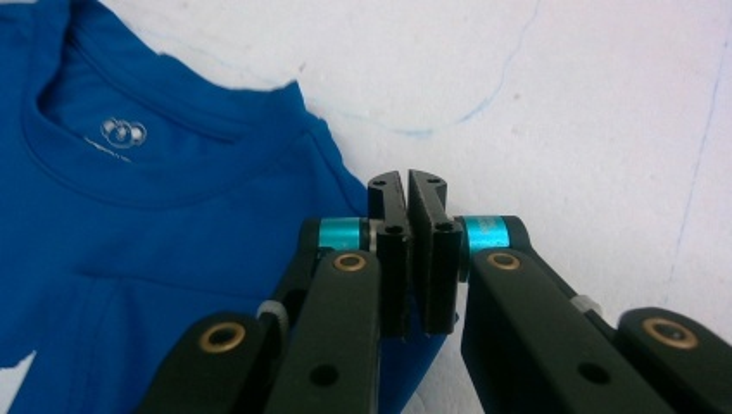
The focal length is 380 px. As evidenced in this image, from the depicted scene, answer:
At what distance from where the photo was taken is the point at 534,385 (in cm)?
5.0

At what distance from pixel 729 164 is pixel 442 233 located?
116 millimetres

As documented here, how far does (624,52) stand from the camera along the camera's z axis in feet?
0.487

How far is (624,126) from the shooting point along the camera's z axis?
0.134m

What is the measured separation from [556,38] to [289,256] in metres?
0.138

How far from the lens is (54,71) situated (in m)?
0.157

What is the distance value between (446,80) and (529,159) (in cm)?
4.6

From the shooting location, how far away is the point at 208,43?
6.61 inches

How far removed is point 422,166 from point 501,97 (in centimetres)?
4.4

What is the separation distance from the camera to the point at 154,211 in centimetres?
12.8

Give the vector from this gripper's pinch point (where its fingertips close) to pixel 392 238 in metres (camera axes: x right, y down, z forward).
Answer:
(-0.003, 0.000, -0.032)

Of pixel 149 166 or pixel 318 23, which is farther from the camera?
pixel 318 23

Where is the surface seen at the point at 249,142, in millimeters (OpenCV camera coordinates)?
(-41, -23, 132)

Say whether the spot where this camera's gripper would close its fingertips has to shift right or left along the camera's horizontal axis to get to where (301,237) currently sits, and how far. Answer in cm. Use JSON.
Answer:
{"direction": "left", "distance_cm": 2.4}

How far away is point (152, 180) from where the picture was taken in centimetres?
13.3

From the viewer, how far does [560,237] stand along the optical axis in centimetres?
11.8

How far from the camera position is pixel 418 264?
89 mm

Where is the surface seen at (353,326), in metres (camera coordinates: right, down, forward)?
(-0.002, 0.018, 0.055)

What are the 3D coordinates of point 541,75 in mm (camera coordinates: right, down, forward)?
(69, -52, 146)

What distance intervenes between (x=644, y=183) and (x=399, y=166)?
3.21 inches

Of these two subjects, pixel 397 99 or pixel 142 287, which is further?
pixel 397 99

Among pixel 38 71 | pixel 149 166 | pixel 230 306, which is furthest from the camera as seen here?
pixel 38 71

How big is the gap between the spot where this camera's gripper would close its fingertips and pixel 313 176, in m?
0.032

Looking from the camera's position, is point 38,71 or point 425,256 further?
point 38,71

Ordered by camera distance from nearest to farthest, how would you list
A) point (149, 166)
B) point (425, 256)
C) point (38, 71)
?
point (425, 256)
point (149, 166)
point (38, 71)

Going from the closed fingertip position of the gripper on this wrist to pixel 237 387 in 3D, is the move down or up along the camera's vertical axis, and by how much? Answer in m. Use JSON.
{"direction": "down", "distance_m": 0.016}

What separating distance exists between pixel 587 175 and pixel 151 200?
150mm
